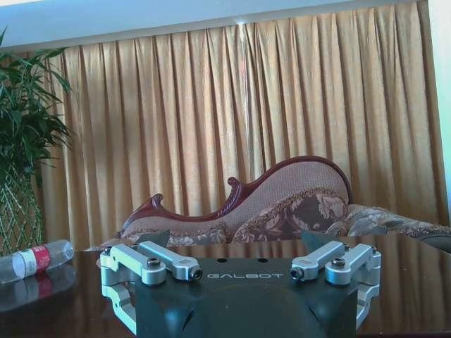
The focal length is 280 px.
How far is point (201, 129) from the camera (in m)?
2.554
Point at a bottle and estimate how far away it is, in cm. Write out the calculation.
Position in the image: (35, 260)
Opposite edges: (31, 248), (38, 272)
Apparent size = sqrt((38 - 31)^2 + (272 - 248)^2) = 25 px
Real size: about 6.1 cm
Distance = focal length * real size / apparent size = 280 * 6.1 / 25 = 68.3 cm
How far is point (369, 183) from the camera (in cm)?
245.1
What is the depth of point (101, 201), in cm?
264.7
